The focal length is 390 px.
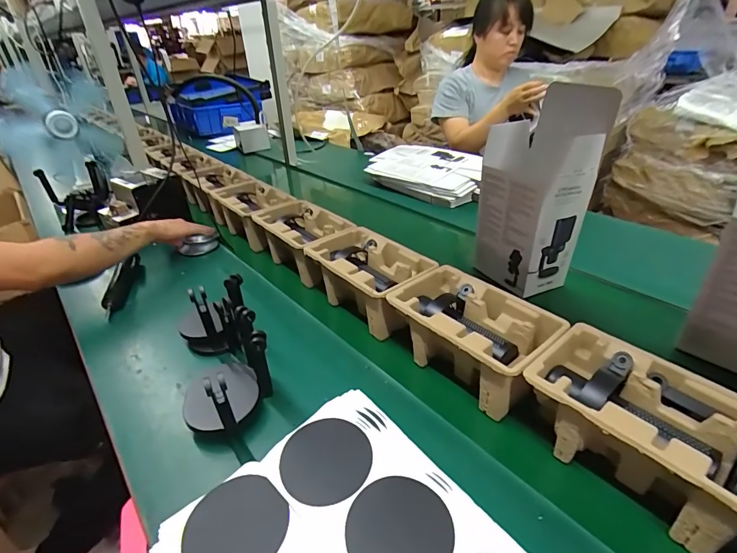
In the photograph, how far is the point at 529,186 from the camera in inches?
25.95

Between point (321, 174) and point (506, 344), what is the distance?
43.87 inches

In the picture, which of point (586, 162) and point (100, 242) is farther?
point (100, 242)

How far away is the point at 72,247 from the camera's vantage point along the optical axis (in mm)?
735

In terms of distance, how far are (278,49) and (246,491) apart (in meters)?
2.179

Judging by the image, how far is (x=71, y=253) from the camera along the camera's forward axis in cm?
73.2

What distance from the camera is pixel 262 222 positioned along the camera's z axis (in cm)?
87.5

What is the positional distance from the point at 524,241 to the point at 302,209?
0.501m

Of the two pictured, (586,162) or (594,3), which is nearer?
(586,162)

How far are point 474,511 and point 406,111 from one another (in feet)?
7.644

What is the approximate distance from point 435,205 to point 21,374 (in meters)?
1.089

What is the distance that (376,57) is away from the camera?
2373 mm

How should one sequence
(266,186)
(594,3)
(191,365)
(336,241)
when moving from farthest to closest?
(594,3) > (266,186) > (336,241) > (191,365)

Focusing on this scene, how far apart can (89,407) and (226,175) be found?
0.712 metres

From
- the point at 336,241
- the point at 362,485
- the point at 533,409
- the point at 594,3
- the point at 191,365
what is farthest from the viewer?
the point at 594,3

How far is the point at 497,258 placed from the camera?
0.789m

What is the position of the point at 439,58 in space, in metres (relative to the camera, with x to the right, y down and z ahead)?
(0.348, -1.067, 1.929)

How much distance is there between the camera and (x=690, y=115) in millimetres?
1489

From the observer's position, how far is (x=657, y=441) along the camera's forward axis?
0.389 meters

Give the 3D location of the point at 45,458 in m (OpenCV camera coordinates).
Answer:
(-0.643, 0.362, 0.785)

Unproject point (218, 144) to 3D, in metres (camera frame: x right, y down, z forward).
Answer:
(-0.755, -0.665, 1.982)

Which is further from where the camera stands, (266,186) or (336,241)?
(266,186)

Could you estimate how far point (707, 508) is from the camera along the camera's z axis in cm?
35.9
